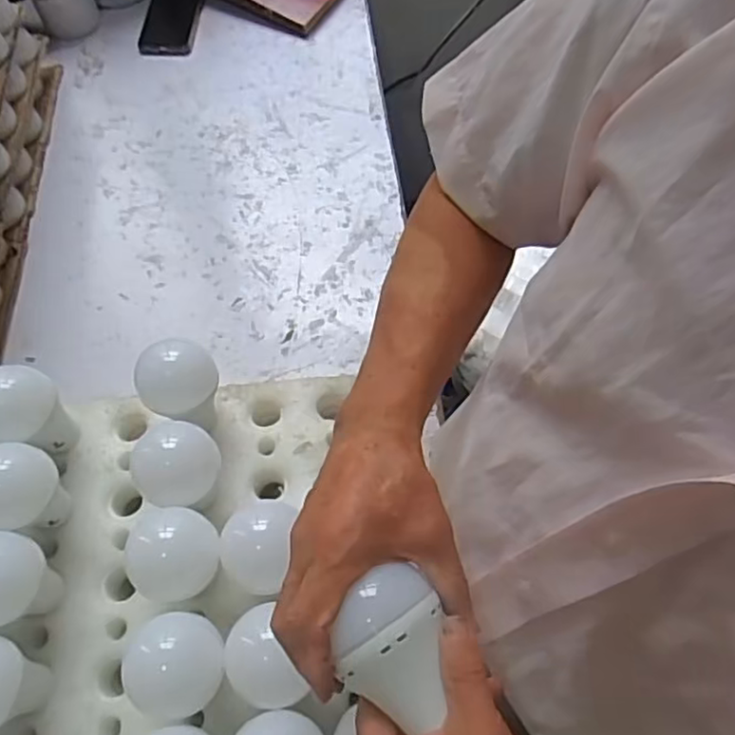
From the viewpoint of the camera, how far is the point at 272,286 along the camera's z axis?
75.8 centimetres

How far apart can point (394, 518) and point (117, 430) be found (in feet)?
1.159

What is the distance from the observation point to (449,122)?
1.372 ft

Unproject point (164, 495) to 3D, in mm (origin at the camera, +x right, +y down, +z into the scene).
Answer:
(-151, 95, 488)

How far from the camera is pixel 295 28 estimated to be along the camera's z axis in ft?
3.127

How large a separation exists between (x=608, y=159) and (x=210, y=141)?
2.271 ft

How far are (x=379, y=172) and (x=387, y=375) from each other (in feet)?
1.687

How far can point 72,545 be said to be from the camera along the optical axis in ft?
1.808

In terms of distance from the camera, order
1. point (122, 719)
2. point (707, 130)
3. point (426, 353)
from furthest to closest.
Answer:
point (122, 719) → point (426, 353) → point (707, 130)

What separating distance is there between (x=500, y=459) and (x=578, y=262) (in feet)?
0.412

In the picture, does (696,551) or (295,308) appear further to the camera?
(295,308)

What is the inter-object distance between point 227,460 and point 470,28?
0.828 m

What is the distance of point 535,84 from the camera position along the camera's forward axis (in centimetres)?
34.9

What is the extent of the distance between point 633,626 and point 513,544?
7.4cm

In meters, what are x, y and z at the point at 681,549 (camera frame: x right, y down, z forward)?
(0.134, 0.078, 0.279)

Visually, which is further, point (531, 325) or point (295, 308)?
point (295, 308)

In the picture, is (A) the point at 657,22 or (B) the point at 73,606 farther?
(B) the point at 73,606

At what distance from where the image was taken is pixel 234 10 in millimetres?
963

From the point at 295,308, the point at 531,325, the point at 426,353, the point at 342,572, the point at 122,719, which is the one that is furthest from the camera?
the point at 295,308

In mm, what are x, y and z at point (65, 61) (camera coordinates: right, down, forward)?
(-425, -430, 925)

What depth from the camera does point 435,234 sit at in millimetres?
430

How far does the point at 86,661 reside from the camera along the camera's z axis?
0.505 meters

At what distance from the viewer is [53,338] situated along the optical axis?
72.7 cm
